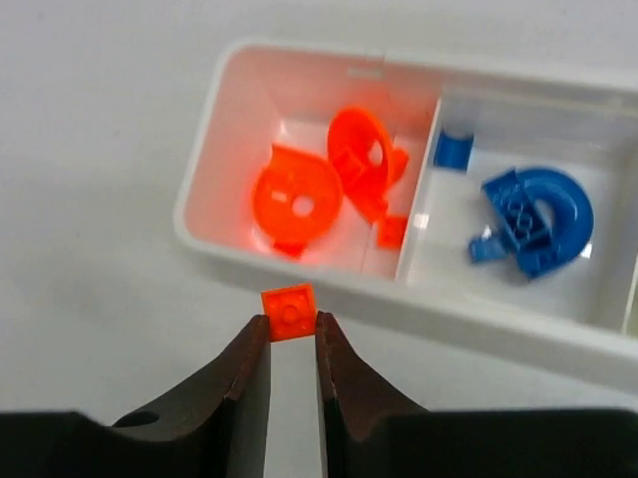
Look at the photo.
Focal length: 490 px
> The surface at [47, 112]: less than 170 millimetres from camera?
Nope
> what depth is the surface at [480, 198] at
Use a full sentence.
The surface at [480, 198] appears at a camera distance of 236 millimetres.
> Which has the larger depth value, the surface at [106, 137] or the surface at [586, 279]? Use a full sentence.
Out of the surface at [106, 137] and the surface at [586, 279], the one further from the camera is the surface at [106, 137].
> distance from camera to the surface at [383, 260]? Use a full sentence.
The camera's distance to the surface at [383, 260] comes out to 243 millimetres.
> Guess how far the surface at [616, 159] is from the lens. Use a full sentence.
From the lens, the surface at [616, 159] is about 220 millimetres away.
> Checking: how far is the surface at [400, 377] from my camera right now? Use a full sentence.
The surface at [400, 377] sits 235 millimetres from the camera.
